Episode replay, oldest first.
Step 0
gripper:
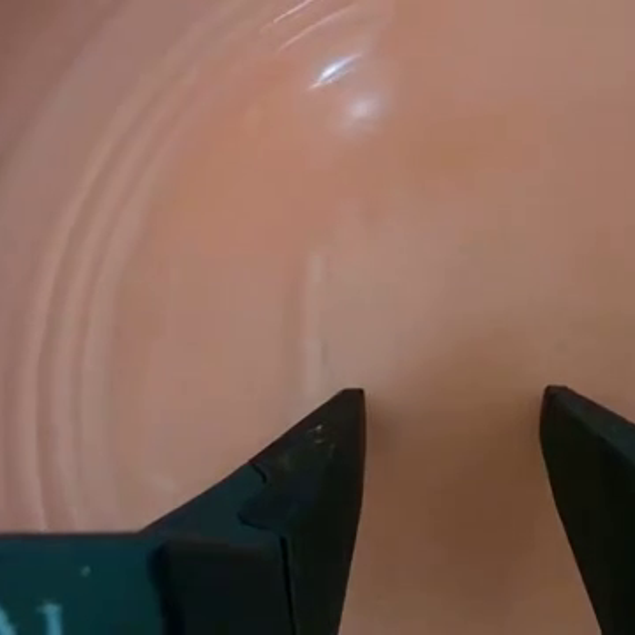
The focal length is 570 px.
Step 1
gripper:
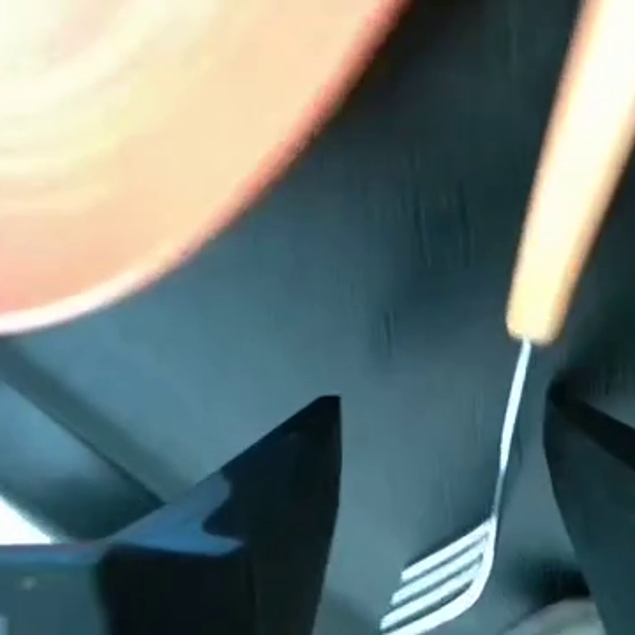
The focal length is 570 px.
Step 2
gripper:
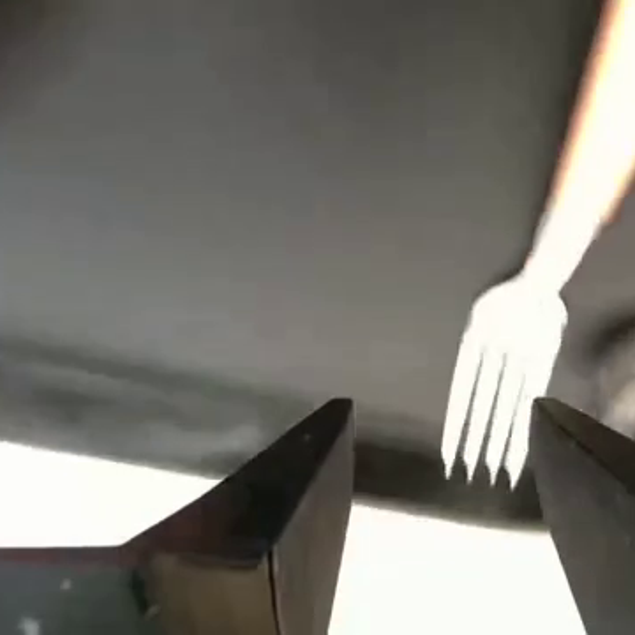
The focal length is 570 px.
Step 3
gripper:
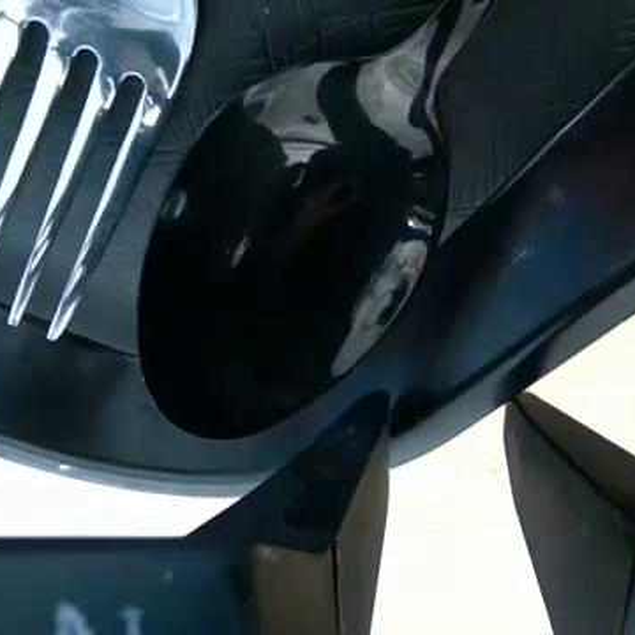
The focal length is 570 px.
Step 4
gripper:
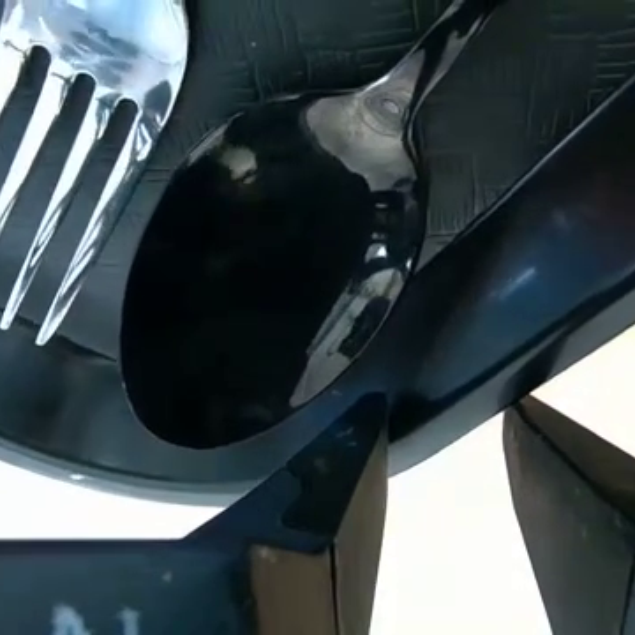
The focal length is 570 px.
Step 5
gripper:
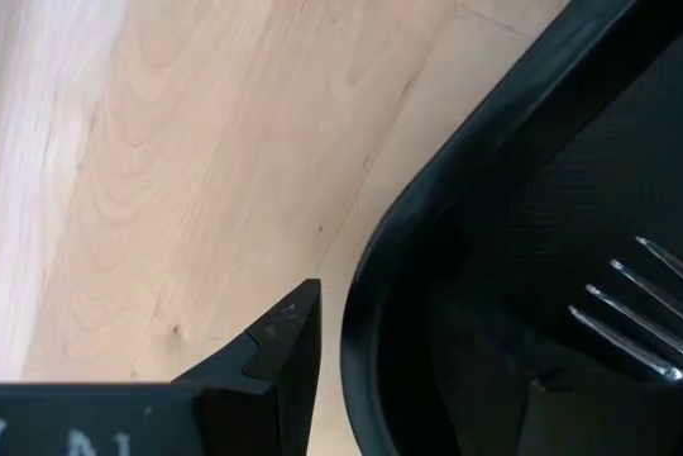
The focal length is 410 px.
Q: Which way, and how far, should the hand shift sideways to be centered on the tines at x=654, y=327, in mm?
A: Roughly 67 millimeters to the right.
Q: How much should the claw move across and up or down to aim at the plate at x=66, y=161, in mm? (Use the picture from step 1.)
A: Shift it 74 millimeters to the left and 48 millimeters up.
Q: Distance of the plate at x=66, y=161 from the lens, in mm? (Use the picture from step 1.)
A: It's roughly 107 millimeters from the lens.
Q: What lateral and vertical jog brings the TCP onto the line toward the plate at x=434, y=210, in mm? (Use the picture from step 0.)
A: I'd say 4 millimeters to the left and 37 millimeters up.
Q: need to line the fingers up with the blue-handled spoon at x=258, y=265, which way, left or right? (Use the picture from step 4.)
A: I'd say left.
